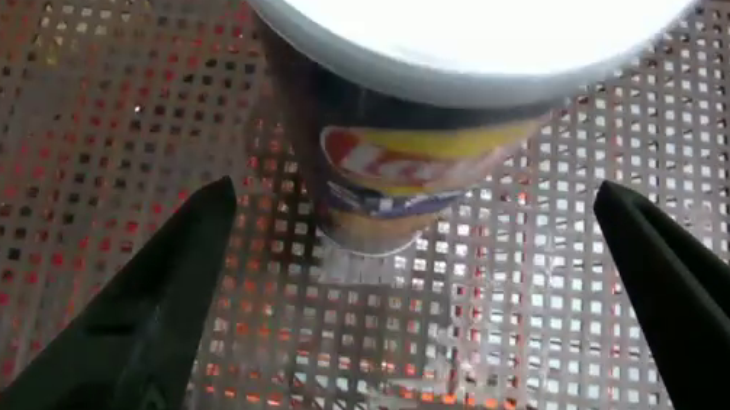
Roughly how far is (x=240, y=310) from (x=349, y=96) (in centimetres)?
20.4

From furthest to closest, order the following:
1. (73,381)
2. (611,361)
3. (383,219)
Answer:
(611,361) > (383,219) > (73,381)

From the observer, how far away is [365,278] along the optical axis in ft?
0.870

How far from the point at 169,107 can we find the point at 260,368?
16.0 cm

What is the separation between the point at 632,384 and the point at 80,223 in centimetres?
31.3

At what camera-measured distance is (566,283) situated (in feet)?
0.880

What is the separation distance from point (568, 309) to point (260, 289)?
17.1 centimetres

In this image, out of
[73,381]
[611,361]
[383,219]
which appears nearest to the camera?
[73,381]

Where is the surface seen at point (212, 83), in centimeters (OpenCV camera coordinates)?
(-9.1, -7.4, 29.3)

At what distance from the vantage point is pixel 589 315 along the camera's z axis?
26.4 centimetres

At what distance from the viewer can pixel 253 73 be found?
0.295m

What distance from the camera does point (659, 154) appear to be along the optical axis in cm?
29.0

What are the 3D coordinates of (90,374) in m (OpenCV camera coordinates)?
(-0.038, 0.023, 0.068)

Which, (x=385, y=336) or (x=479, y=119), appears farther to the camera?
(x=385, y=336)

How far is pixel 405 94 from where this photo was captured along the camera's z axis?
7.1cm

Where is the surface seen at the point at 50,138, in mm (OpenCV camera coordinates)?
(-180, -38, 282)

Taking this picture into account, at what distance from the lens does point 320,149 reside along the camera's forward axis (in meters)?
0.118

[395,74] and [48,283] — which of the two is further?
[48,283]

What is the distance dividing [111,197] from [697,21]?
38.6 cm

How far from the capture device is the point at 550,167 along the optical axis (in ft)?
0.941

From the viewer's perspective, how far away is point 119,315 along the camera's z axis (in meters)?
0.077

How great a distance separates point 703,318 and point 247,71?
10.65 inches

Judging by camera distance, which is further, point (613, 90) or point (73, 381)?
point (613, 90)
